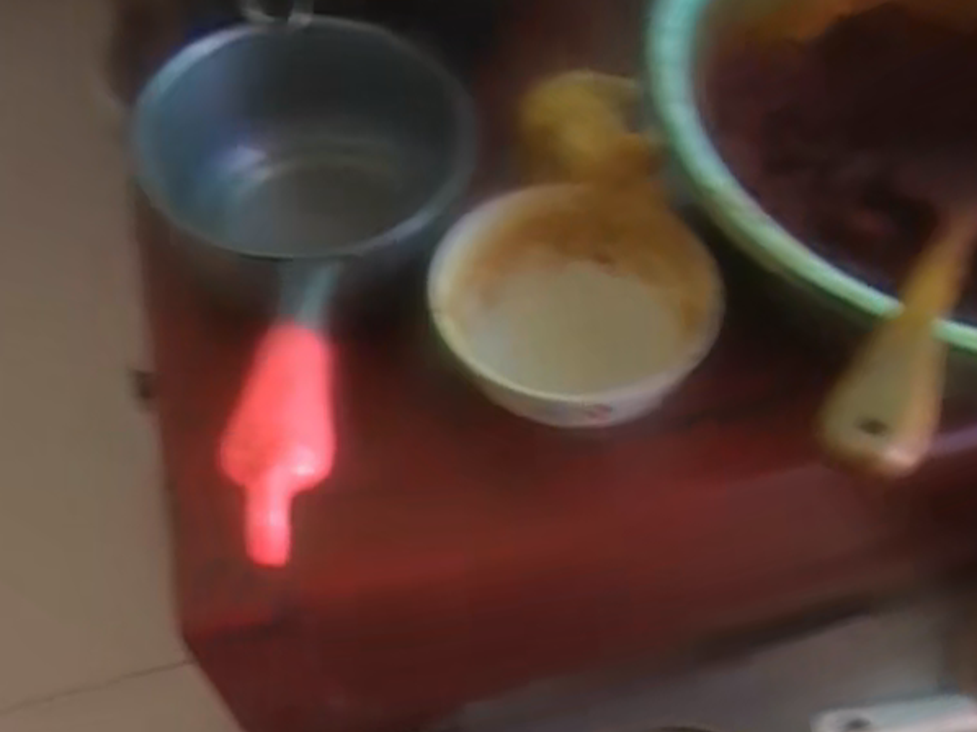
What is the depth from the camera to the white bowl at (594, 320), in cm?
54.8
